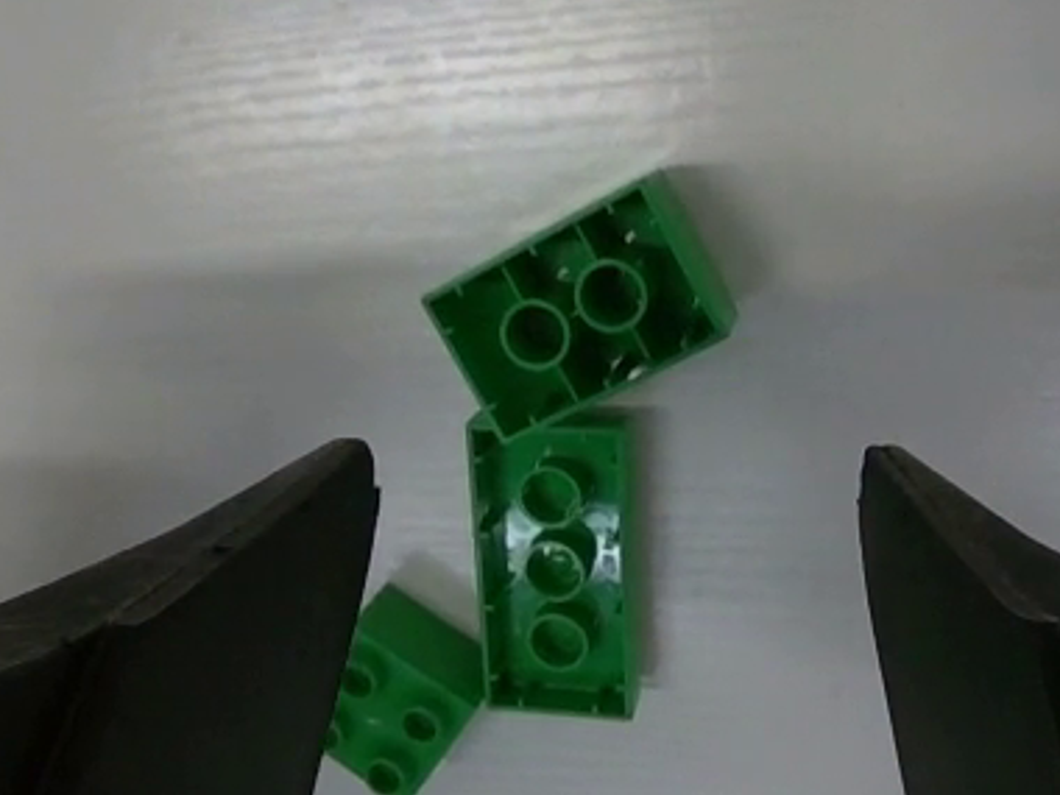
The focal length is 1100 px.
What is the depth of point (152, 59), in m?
0.220
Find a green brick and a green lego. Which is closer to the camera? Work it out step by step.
Green brick: pixel (553, 489), depth ≈ 21.8 cm
Green lego: pixel (609, 297), depth ≈ 19.8 cm
Compare the depths: 19.8 < 21.8
Answer: green lego
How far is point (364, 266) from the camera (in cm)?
22.3
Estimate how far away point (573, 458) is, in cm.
21.6
